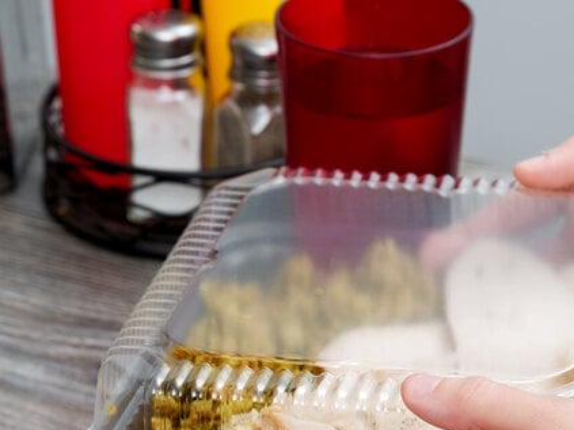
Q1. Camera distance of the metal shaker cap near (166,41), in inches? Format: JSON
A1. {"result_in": 33.7}

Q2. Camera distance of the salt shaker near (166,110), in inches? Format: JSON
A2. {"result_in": 34.6}

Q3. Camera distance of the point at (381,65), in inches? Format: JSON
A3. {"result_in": 31.4}

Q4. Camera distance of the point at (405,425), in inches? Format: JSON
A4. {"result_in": 25.5}

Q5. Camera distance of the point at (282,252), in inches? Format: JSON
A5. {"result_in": 28.4}

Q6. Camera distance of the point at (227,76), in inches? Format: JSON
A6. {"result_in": 35.3}

